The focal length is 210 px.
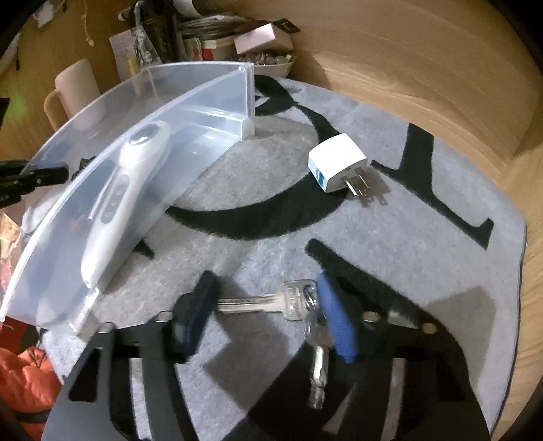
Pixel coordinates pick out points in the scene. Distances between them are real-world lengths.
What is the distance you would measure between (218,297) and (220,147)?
0.128 meters

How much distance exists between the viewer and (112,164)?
8.7cm

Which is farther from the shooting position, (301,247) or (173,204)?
(173,204)

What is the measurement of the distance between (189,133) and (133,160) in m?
0.048

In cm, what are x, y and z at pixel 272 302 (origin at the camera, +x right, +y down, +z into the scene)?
(0.4, 4.4, 11.3)

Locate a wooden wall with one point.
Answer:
(424, 68)

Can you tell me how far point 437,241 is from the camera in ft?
0.435

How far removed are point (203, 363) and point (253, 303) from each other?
46 millimetres

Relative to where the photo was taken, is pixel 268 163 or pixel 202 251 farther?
pixel 268 163

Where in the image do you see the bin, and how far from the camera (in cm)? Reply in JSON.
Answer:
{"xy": [190, 136], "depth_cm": 13.5}

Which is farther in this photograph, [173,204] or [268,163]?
[268,163]

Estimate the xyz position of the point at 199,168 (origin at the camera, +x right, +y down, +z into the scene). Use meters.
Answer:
(-0.056, -0.047, 0.165)

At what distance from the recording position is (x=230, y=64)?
142 millimetres

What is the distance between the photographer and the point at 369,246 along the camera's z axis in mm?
134

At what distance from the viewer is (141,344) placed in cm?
5.6

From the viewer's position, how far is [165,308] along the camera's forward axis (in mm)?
111

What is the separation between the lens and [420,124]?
0.246m

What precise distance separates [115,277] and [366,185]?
0.201 m

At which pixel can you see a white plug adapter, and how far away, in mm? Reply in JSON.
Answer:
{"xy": [338, 163], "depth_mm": 137}

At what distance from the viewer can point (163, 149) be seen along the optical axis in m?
0.118
